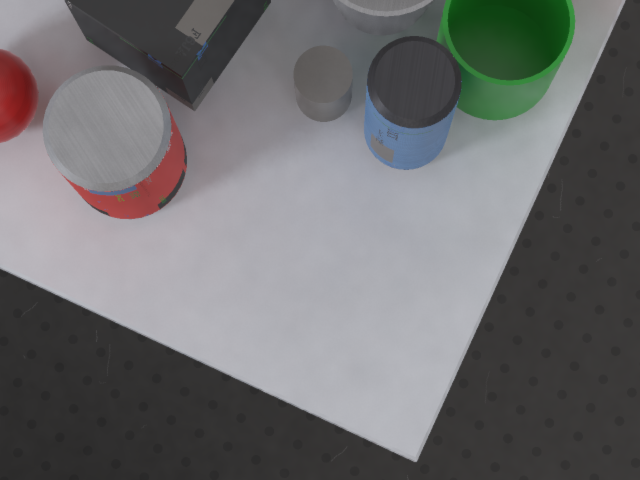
lens-to-can @ <410, 101> distance - 0.940 m
camera-to-spot at pixel <317, 221> distance - 1.066 m
the cylinder @ <323, 83> distance to camera - 1.025 m
